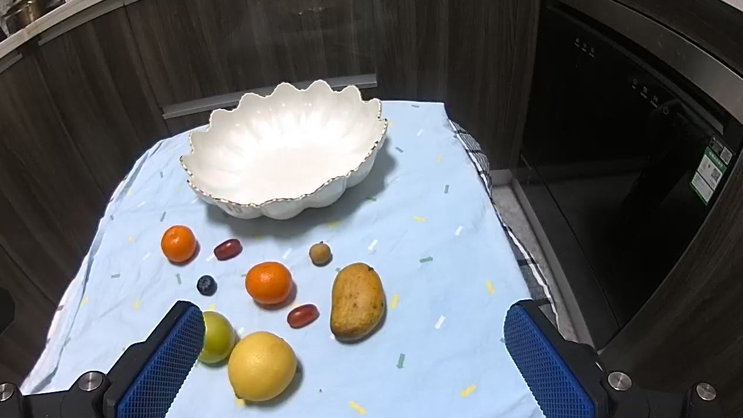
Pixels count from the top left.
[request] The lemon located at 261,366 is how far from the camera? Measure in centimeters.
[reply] 25.5 centimeters
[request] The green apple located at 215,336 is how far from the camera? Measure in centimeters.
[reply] 28.6 centimeters
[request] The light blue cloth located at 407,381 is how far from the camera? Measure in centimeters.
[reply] 27.7 centimeters
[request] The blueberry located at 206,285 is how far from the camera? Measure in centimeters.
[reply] 36.1 centimeters
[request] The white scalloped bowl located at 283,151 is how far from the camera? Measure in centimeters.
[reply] 54.6 centimeters
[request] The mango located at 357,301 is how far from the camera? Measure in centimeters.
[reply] 31.2 centimeters
